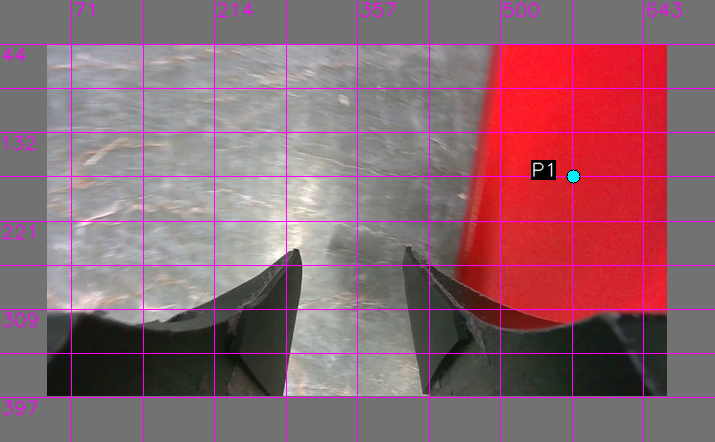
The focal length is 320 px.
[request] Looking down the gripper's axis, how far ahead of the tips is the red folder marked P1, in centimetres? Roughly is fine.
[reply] 3 cm
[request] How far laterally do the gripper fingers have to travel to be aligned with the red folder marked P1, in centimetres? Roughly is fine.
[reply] right: 11 cm
